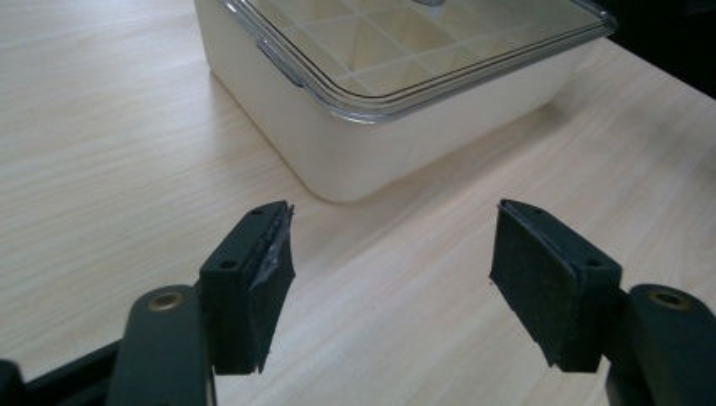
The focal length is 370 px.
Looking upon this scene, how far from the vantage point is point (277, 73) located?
0.628 feet

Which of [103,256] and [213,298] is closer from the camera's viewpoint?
[213,298]

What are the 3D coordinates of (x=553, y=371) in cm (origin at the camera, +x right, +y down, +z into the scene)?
(10.6, 9.1, 19.7)

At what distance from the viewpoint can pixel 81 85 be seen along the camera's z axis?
258mm

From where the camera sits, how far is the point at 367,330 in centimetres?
19.1

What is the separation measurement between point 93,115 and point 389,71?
0.666ft

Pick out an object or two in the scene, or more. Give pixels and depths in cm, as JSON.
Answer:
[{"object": "box", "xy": [338, 159], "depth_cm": 19.6}]

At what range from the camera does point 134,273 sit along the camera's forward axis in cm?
18.6

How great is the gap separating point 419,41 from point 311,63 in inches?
7.28

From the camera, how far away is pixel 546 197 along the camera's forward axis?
27.9 centimetres

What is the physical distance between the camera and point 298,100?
187 mm

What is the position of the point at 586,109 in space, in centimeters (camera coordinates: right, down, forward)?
(23.2, -9.6, 37.0)

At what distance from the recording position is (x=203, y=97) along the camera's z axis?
10.73 inches

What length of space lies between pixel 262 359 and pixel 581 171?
314 millimetres

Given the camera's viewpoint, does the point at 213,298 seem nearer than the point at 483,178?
Yes

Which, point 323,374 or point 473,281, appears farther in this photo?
point 473,281

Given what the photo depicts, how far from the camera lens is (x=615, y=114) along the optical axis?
374mm

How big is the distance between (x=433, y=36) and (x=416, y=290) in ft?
0.724
